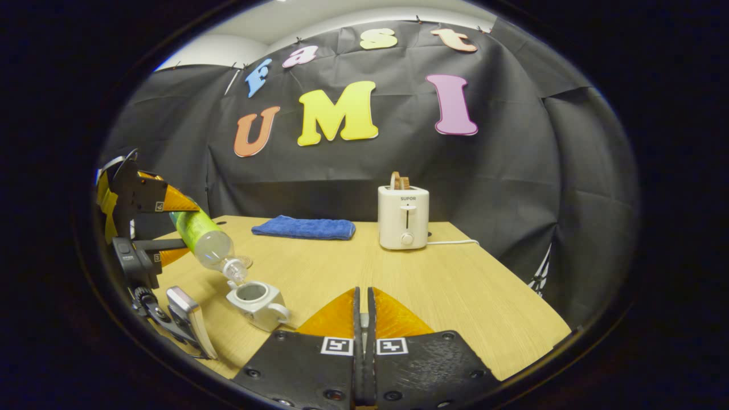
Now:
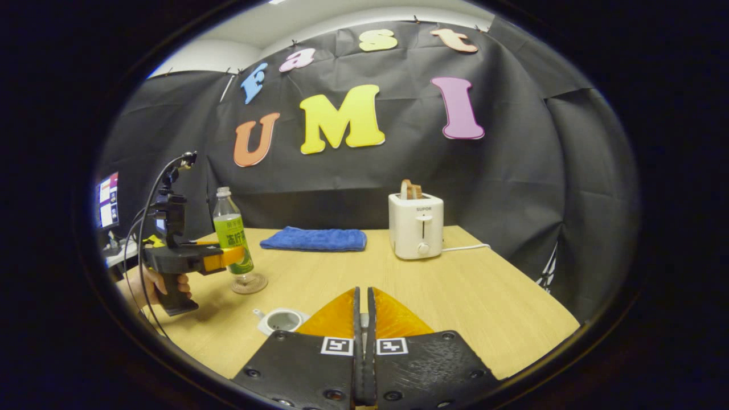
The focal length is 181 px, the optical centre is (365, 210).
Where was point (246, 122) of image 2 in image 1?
[248, 114]
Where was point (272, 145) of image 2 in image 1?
[271, 137]
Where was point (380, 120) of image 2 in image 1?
[374, 115]
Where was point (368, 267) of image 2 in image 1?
[352, 256]
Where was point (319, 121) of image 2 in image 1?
[316, 114]
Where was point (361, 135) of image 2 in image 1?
[355, 129]
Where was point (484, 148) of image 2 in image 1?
[478, 145]
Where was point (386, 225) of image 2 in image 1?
[375, 218]
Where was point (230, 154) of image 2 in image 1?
[231, 145]
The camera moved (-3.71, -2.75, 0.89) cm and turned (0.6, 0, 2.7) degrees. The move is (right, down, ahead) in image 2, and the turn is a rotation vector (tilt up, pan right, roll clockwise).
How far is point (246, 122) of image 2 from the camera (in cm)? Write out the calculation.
In image 1: (248, 114)
Lens distortion: too large to triangulate
Depth ≈ 72.8 cm
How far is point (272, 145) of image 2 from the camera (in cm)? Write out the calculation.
In image 1: (271, 137)
Lens distortion: too large to triangulate
Depth ≈ 71.0 cm
